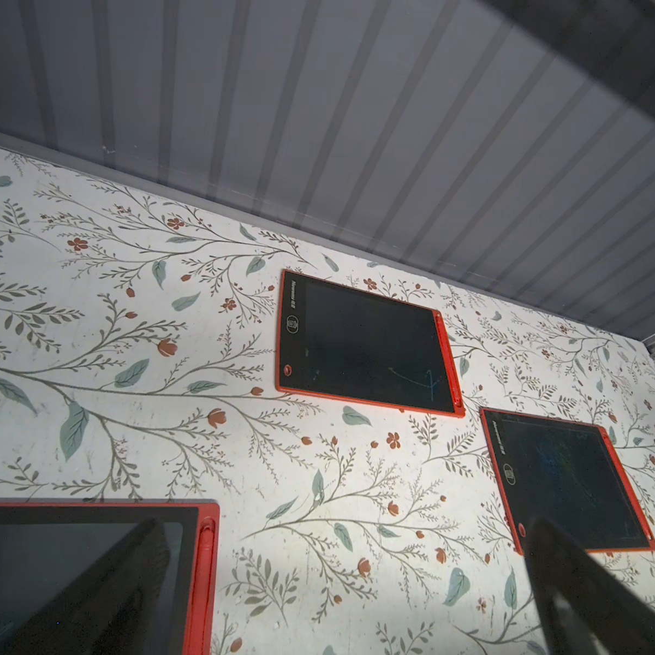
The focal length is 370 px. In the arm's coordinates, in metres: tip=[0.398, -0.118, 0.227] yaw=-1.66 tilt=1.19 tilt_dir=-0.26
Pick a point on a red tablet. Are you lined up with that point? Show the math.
Red tablet: pixel (363, 346)
Where the gripper would land, going straight down: (219, 604)
Error right in the image ≈ 0.110 m
Error up in the image ≈ 0.225 m
Image right, in the arm's axes = (cos(yaw), sin(yaw)) = (cos(-1.66), sin(-1.66)) = (-0.089, -0.996)
Image up, in the arm's axes = (-sin(yaw), cos(yaw)) = (0.996, -0.089)
Move = error right × image right + error up × image up = 0.110 × (-0.089, -0.996) + 0.225 × (0.996, -0.089) = (0.214, -0.130) m
Target = tip + move = (0.398, -0.118) + (0.214, -0.130) = (0.612, -0.248) m
Length of the move = √(0.214² + (-0.130)²) = 0.250 m
Lined up (within 0.02 m)? 0.250 ≥ 0.02, so no
